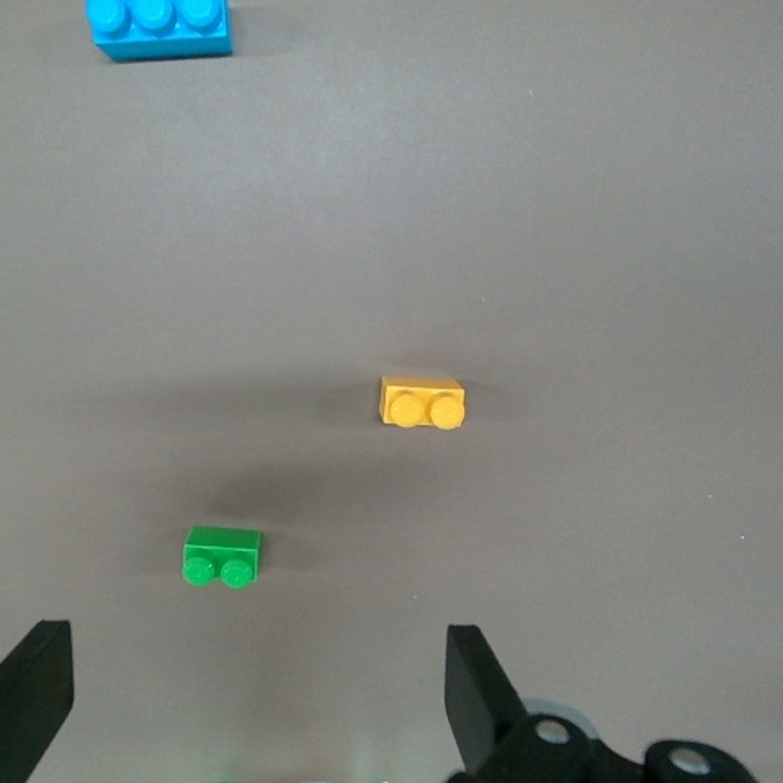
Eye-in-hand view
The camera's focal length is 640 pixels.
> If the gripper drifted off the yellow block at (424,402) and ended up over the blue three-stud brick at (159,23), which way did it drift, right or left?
Left.
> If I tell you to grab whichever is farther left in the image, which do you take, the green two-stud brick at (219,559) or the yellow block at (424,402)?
The green two-stud brick.
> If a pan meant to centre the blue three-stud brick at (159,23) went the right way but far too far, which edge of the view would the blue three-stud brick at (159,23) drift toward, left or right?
Right.
